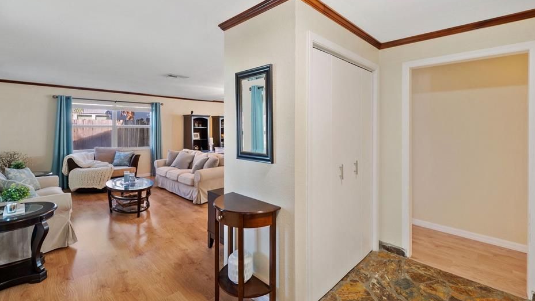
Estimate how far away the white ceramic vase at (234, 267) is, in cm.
191.8
